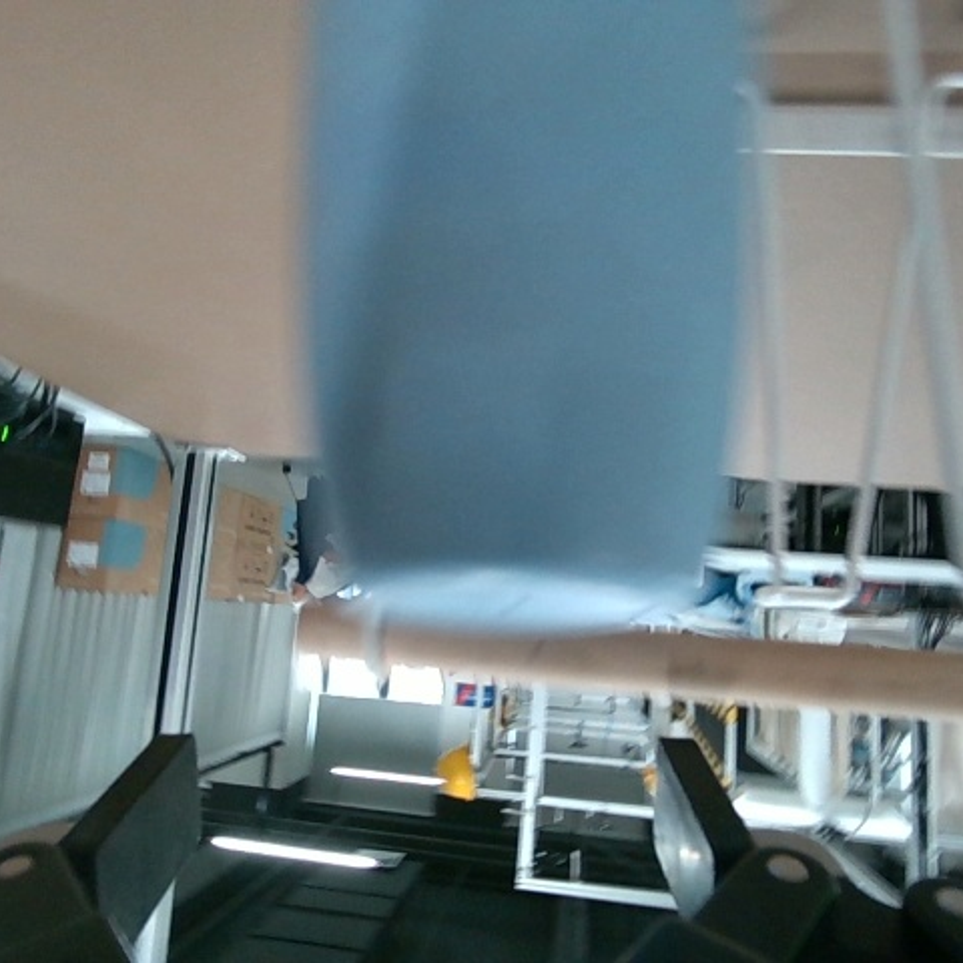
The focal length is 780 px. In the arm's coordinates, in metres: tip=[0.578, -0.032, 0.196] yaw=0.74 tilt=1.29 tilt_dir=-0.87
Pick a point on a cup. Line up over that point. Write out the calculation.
Cup: at (518, 301)
Spot straight below the gripper: above the image
Gap right in the image ≈ 0.009 m
Gap up in the image ≈ 0.073 m (measured parallel to the ground, though from here the point appears below the landing spot)
Image right, in the arm's axes = (cos(yaw), sin(yaw)) = (cos(0.74), sin(0.74)) = (0.738, 0.674)
Image up, in the arm's axes = (-sin(yaw), cos(yaw)) = (-0.674, 0.738)
Move = gap right × image right + gap up × image up = 0.009 × (0.738, 0.674) + 0.073 × (-0.674, 0.738) = (-0.043, 0.060) m
New position = tip + move = (0.578, -0.032) + (-0.043, 0.060) = (0.535, 0.028) m
Length of the move = √((-0.043)² + 0.060²) = 0.074 m
Lined up already (within 0.02 m)? 0.074 ≥ 0.02, so no
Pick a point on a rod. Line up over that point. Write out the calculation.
Rod: at (831, 675)
Spot straight below the gripper: above the image
Gap right in the image ≈ 0.076 m
Gap up in the image ≈ 0.018 m (measured parallel to the ground, though from here the point appears below the landing spot)
Image right, in the arm's axes = (cos(yaw), sin(yaw)) = (cos(0.74), sin(0.74)) = (0.738, 0.674)
Image up, in the arm's axes = (-sin(yaw), cos(yaw)) = (-0.674, 0.738)
Move = gap right × image right + gap up × image up = 0.076 × (0.738, 0.674) + 0.018 × (-0.674, 0.738) = (0.044, 0.065) m
New position = tip + move = (0.578, -0.032) + (0.044, 0.065) = (0.622, 0.033) m
Length of the move = √(0.044² + 0.065²) = 0.078 m
Lined up already (within 0.02 m)? 0.078 ≥ 0.02, so no
